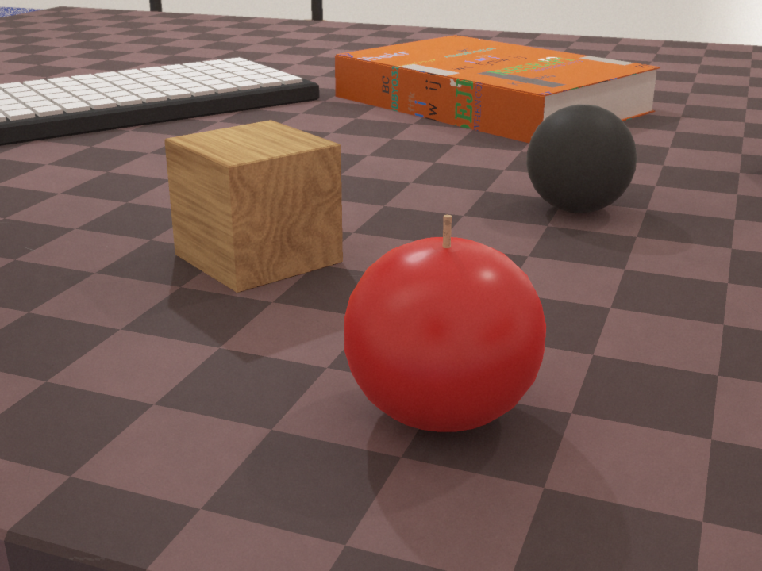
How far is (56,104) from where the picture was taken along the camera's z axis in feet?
2.201

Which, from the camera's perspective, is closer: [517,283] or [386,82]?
[517,283]

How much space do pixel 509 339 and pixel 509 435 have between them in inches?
1.66

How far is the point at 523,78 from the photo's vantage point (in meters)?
0.666

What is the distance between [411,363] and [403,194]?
10.52 inches

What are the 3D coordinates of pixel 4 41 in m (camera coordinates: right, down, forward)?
(-0.404, -0.262, 1.014)

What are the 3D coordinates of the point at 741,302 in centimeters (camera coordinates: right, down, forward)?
(15.3, 0.7, 40.0)

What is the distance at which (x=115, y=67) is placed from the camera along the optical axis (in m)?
0.882

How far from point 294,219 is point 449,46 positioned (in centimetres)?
42.1

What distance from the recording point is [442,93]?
2.229 ft

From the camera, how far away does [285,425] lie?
0.311 meters

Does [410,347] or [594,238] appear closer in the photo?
[410,347]

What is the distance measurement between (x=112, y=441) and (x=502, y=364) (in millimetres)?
127

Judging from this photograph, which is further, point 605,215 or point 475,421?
point 605,215

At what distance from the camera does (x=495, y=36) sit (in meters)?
1.044

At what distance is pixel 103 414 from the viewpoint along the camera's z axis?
0.317 m

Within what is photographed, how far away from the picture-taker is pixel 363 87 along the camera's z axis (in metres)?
0.738

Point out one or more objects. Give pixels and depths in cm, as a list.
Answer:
- ball [581, 159]: 46.9 cm
- keyboard [143, 97]: 68.6 cm
